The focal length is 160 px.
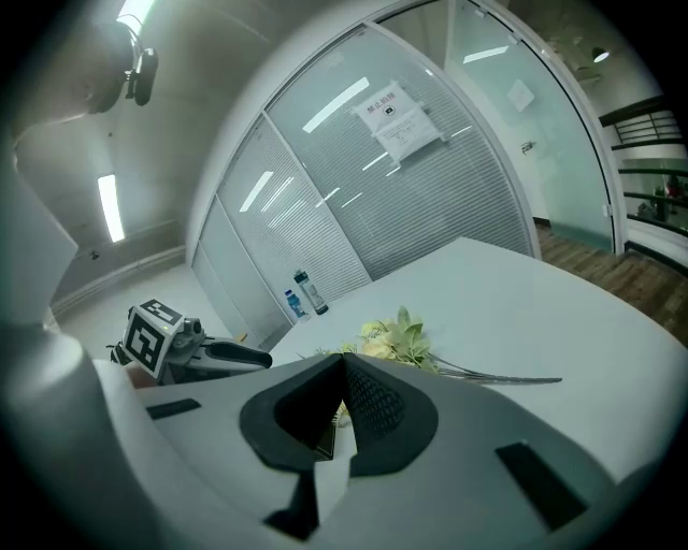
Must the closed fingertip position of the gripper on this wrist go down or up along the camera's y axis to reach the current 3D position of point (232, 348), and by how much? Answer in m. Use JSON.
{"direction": "down", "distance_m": 0.065}

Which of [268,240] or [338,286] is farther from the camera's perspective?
[268,240]

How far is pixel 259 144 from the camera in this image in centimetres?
112.4

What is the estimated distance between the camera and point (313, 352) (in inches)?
19.62

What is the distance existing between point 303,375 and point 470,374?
0.214 m

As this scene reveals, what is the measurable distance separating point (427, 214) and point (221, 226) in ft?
7.306

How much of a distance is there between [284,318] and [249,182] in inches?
59.44

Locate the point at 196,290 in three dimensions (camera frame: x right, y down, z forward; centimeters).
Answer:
(-314.4, 36.5, 274.0)

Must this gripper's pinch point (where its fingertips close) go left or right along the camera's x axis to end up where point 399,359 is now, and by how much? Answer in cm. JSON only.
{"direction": "right", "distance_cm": 9.1}

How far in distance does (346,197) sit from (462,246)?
765 millimetres

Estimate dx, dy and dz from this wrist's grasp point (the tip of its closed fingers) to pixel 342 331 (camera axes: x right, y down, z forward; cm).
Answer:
(0.1, 14.5, 43.0)

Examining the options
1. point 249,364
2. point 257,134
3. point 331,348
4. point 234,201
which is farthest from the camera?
point 234,201

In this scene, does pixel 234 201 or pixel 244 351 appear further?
pixel 234 201

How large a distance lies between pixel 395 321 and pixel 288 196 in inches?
48.42

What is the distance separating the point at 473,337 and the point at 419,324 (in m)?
0.104

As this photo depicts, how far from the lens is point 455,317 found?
289 mm

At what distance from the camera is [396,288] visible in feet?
1.990

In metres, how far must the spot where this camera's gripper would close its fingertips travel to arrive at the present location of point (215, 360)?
0.175

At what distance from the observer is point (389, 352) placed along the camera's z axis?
22.8 centimetres

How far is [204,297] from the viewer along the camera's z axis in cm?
282.6

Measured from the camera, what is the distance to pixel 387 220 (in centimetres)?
98.2

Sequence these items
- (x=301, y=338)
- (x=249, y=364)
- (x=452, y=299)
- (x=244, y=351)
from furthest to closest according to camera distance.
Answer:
1. (x=301, y=338)
2. (x=452, y=299)
3. (x=244, y=351)
4. (x=249, y=364)

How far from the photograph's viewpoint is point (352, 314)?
62.4 centimetres

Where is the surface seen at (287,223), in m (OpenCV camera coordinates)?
(-0.476, -0.418, 1.298)

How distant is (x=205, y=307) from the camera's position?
2.769m

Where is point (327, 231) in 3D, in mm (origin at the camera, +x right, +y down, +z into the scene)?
(-123, -309, 1169)

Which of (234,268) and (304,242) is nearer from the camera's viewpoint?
(304,242)
